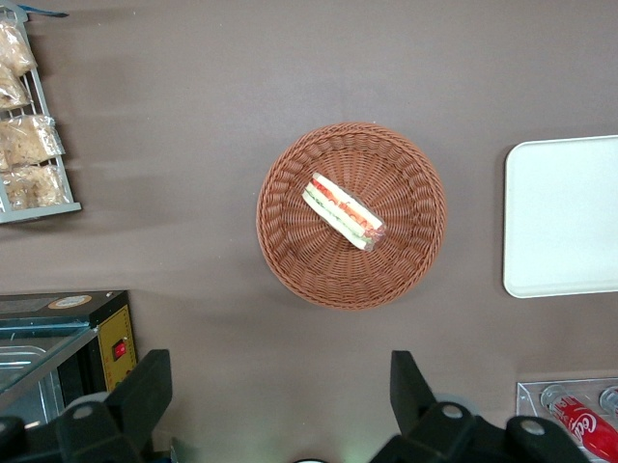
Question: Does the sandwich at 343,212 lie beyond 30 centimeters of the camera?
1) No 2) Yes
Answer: 2)

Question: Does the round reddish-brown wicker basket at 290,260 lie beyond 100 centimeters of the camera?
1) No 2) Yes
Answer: 1)

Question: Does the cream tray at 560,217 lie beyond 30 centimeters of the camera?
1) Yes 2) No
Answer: 1)

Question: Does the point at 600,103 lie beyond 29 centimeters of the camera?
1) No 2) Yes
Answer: 2)

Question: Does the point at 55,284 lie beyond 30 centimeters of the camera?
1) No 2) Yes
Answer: 2)

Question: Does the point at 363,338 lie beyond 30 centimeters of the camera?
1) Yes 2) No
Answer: 1)

